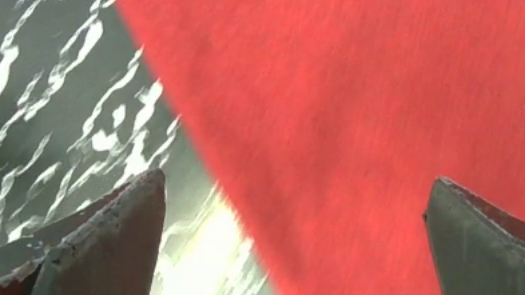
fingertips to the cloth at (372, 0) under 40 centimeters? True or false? True.
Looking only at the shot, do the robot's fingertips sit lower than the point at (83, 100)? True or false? True.
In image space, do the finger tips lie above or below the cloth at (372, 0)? Below.
